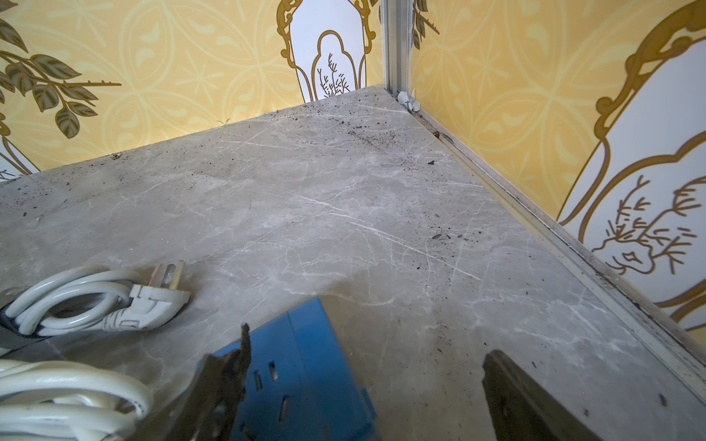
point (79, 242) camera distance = 10 inches.
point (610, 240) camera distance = 9 inches.
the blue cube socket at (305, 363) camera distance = 4 inches.
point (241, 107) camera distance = 16 inches.
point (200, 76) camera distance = 15 inches.
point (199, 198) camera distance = 11 inches.
